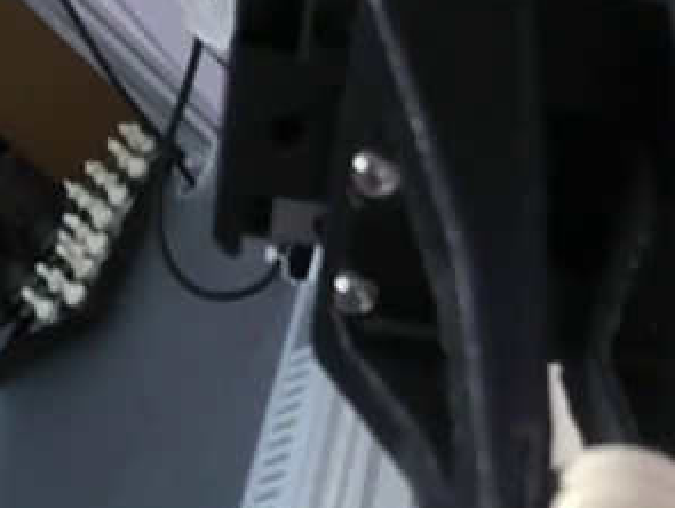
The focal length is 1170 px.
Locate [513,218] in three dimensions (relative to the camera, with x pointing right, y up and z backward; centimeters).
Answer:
(2.0, 0.4, -13.1)

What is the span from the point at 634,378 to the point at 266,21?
75 millimetres

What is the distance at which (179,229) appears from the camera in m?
0.884

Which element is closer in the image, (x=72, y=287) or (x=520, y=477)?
(x=520, y=477)

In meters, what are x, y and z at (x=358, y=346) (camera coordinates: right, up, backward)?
(0.003, -0.013, -0.167)

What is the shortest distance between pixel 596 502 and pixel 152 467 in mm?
587

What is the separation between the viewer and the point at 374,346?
0.548 feet

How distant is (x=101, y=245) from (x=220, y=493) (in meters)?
0.351

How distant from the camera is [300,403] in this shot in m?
0.610

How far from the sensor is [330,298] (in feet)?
0.574

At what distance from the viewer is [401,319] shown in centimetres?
17.0

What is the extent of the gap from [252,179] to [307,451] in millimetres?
406

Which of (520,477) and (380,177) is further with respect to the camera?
(380,177)

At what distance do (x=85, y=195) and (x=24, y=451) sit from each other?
23.6cm

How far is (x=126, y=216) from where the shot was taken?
3.101 ft

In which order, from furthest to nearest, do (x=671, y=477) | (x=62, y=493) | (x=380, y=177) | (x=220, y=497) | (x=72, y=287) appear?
(x=72, y=287)
(x=62, y=493)
(x=220, y=497)
(x=380, y=177)
(x=671, y=477)

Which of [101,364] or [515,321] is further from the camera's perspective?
[101,364]

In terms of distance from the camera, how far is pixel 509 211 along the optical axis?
13.1 centimetres

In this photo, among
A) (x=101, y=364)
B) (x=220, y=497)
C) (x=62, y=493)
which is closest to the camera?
(x=220, y=497)

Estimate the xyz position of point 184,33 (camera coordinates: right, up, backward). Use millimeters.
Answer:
(-118, 169, -884)

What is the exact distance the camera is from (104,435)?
743 millimetres

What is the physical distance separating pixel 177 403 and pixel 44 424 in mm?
162

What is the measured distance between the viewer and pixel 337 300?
0.561ft
